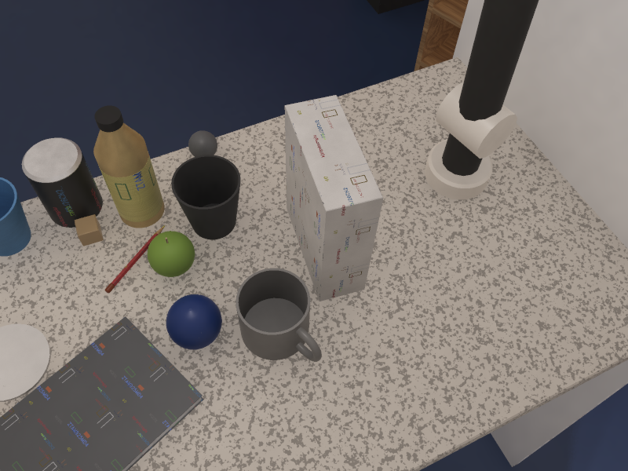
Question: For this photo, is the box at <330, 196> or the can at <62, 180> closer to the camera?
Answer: The box

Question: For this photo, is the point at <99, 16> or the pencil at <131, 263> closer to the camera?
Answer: The pencil at <131, 263>

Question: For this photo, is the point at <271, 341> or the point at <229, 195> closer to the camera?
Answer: The point at <271, 341>

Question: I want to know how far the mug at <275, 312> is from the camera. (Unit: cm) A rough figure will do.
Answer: Approx. 78 centimetres

